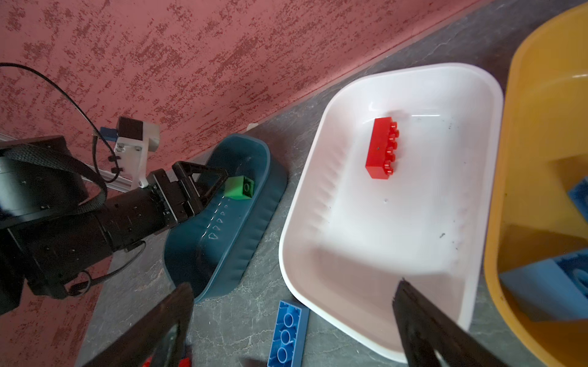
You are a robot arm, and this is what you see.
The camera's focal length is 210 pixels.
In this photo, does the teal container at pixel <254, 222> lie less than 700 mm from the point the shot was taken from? yes
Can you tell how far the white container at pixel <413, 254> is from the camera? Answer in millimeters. around 209 mm
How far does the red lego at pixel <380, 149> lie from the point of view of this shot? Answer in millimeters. around 237 mm
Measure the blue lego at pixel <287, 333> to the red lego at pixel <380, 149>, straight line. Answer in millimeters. around 226 mm
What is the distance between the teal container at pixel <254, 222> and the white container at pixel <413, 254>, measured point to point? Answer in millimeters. around 198 mm
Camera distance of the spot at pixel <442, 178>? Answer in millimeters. around 219 mm
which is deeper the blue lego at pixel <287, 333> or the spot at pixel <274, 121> the spot at pixel <274, 121>
